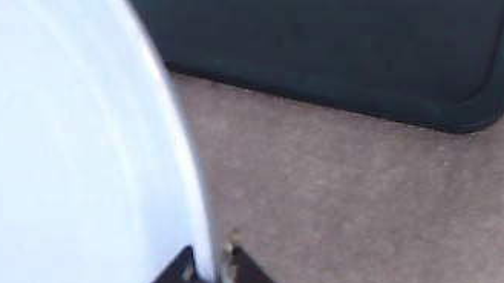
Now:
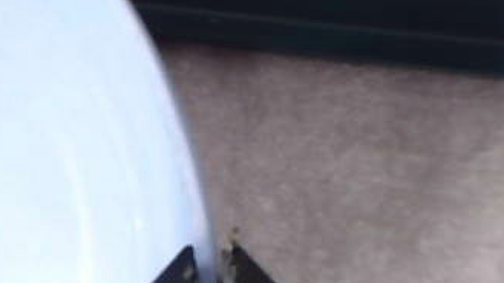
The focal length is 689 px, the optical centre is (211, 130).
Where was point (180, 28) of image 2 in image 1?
[187, 62]
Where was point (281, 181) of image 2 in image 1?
[248, 178]
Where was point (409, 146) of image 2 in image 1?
[343, 161]
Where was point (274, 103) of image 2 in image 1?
[250, 123]
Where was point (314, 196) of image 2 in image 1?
[271, 191]
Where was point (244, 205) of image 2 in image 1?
[217, 194]
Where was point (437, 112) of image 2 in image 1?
[364, 140]
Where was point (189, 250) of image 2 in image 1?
on the gripper
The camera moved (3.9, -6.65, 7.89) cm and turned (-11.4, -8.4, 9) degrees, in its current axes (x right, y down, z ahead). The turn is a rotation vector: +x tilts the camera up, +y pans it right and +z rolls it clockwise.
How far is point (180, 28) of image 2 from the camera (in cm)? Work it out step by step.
Same point in image 1: (187, 62)
Lens distortion: small
With the camera's turn undone = (187, 62) rotated by (11.4, 8.4, -9) degrees = (267, -85)
Parallax in y = -85 - 28 = -113 px
Pixels from centre = -85 - 130 = -215 px
Depth = (focal length · move down - pixels from centre · move ahead) / parallax = (689 · (-6.65) - (-215) · 7.89) / (-113) = (-4581.85 - (-1696.35)) / (-113) = -2885.5 / (-113) = 25.5 cm
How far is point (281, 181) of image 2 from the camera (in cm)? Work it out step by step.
Same point in image 1: (248, 178)
Lens distortion: small
With the camera's turn undone = (248, 178) rotated by (11.4, 8.4, -9) degrees = (348, 26)
Parallax in y = 26 - 181 = -155 px
Pixels from centre = 26 - 130 = -104 px
Depth = (focal length · move down - pixels from centre · move ahead) / parallax = (689 · (-6.65) - (-104) · 7.89) / (-155) = (-4581.85 - (-820.56)) / (-155) = -3761.29 / (-155) = 24.3 cm
